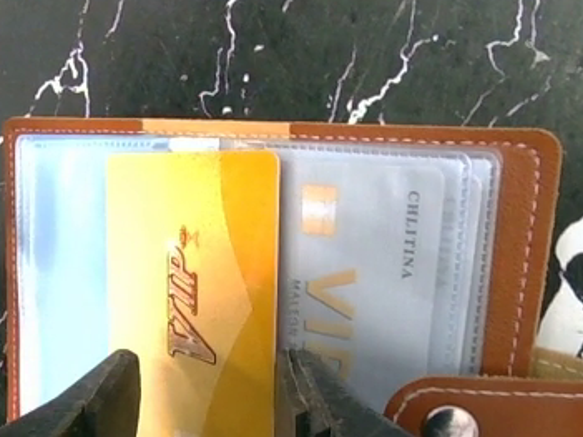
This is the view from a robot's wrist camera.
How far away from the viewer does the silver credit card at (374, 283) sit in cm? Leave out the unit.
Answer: 14
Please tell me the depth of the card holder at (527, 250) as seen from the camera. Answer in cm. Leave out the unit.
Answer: 12
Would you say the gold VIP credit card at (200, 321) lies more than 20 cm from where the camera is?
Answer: no
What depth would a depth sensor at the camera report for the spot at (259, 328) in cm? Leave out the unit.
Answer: 15
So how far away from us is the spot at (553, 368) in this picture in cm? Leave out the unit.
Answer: 12
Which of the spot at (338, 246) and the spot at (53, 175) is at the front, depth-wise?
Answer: spot at (338, 246)
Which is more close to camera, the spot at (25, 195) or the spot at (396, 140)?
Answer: spot at (396, 140)
